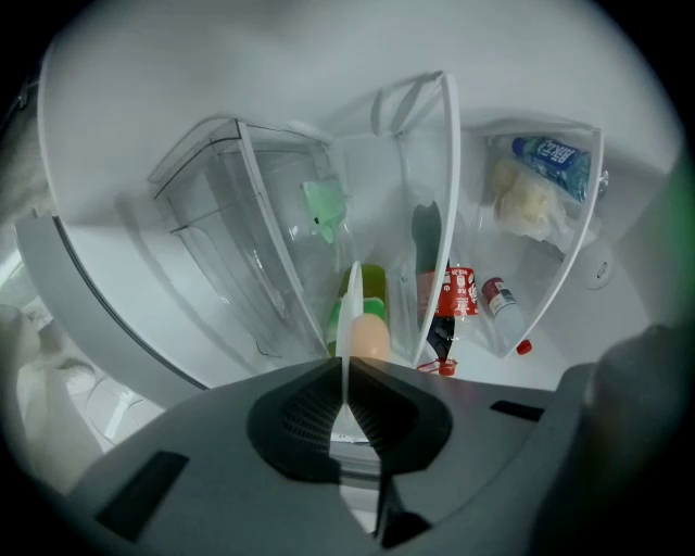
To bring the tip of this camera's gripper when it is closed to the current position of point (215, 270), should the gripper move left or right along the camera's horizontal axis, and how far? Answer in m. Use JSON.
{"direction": "left", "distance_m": 0.191}

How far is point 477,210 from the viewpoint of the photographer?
346 mm

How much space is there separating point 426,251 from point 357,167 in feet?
0.822

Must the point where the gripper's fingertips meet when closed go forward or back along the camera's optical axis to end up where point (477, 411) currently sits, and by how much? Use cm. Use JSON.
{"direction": "back", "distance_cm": 7.1}

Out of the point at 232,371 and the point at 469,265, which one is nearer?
the point at 232,371

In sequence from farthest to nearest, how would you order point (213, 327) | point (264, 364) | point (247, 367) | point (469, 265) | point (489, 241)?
1. point (469, 265)
2. point (489, 241)
3. point (264, 364)
4. point (247, 367)
5. point (213, 327)

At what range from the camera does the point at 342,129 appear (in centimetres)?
22.9

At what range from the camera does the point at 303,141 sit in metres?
0.225

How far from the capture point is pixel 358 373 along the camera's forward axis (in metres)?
0.093

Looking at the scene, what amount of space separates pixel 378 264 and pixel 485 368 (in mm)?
390

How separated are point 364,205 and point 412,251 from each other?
190 mm

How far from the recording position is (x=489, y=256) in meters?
0.410

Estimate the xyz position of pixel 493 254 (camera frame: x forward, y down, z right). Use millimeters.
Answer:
(403, -78, 454)

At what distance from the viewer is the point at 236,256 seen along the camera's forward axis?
17.8cm

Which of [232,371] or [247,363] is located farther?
[247,363]

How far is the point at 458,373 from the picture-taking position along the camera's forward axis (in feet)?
0.869

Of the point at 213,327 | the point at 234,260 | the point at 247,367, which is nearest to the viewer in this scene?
the point at 234,260

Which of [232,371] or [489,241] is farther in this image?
[489,241]

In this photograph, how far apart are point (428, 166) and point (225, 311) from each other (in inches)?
20.19

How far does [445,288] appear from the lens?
238mm

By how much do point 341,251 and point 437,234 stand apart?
0.751 ft

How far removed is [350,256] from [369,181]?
202 millimetres

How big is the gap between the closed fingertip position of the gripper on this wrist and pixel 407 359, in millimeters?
263

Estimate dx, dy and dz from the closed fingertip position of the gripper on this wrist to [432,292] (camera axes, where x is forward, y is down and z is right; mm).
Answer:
(71, -38, 95)

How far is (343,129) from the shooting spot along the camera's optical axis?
230 mm

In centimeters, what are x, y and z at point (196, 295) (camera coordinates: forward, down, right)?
(19.2, 2.4, -22.1)

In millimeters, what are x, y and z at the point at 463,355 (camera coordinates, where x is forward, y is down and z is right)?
(288, 162, 249)
